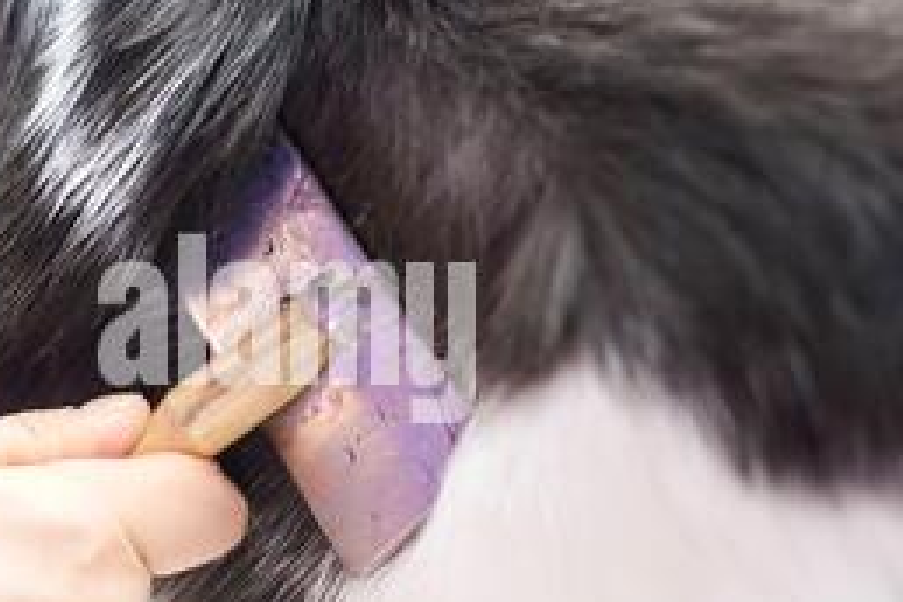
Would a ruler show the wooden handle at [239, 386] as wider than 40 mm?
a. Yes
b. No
b
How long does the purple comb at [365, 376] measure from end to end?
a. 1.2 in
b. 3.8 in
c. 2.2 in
b
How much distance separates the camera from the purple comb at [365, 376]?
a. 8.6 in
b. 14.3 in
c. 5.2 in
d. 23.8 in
d
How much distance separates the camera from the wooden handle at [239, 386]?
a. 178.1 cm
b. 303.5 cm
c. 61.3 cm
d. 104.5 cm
c
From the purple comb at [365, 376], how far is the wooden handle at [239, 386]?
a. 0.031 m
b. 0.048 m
a
